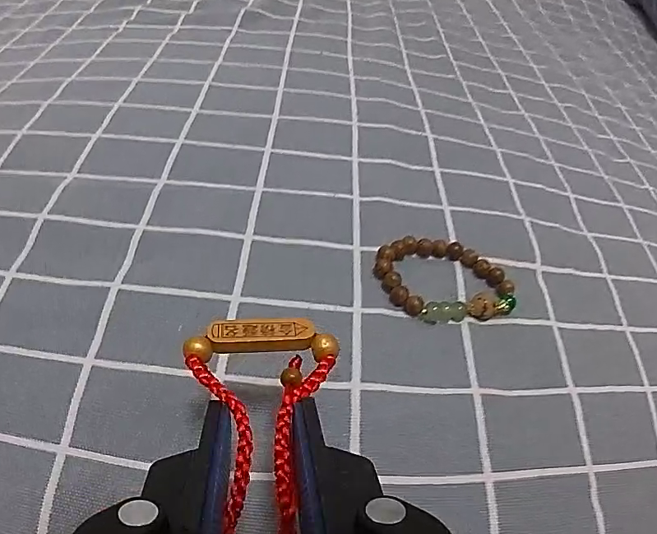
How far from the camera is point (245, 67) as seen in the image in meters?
0.349

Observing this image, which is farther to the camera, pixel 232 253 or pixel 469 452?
pixel 232 253

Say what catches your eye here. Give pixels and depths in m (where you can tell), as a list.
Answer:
- brown wooden bead bracelet (442, 282)
- bed (179, 104): 0.301 m

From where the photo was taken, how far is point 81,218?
0.219 m

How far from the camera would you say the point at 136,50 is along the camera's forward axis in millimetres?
351

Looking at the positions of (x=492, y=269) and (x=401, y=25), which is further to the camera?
(x=401, y=25)

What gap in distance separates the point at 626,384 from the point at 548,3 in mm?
650

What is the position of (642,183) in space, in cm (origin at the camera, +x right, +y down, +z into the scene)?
(25.9, -7.1, 35.2)

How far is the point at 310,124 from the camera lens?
306mm

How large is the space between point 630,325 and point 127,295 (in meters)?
0.249

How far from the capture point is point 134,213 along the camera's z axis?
0.745 ft

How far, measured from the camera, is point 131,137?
26.9 centimetres

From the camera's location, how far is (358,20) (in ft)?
1.492

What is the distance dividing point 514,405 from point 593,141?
29.6 centimetres

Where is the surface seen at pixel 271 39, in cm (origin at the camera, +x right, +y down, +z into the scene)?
(-4.3, -19.1, 39.2)

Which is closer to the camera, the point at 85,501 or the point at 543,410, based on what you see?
the point at 85,501

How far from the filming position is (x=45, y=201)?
22.2 centimetres

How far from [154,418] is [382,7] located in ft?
1.592
